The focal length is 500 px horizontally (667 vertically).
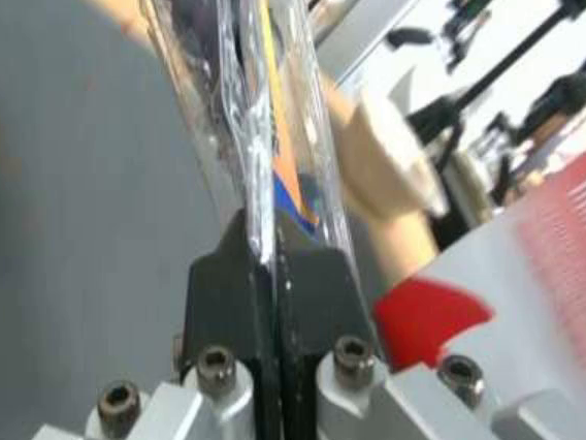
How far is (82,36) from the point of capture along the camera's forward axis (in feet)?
1.10

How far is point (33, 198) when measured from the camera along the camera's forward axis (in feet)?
0.78

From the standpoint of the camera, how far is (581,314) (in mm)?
420

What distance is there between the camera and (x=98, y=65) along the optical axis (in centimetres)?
33.5

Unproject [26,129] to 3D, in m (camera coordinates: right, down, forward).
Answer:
(-0.144, -0.037, 0.253)

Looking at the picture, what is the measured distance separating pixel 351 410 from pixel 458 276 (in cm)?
41.7

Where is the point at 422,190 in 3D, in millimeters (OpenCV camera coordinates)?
(166, -30, 692)

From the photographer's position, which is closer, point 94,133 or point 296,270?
point 296,270

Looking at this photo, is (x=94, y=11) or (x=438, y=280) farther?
(x=438, y=280)

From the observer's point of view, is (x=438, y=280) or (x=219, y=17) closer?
(x=219, y=17)

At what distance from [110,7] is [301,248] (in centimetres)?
32.8

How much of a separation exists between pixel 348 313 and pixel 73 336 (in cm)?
16.5

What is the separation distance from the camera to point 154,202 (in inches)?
12.52

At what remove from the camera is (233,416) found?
0.09 meters

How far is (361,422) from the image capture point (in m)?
0.09

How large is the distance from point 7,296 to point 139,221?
0.10m

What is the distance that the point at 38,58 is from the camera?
28.7cm
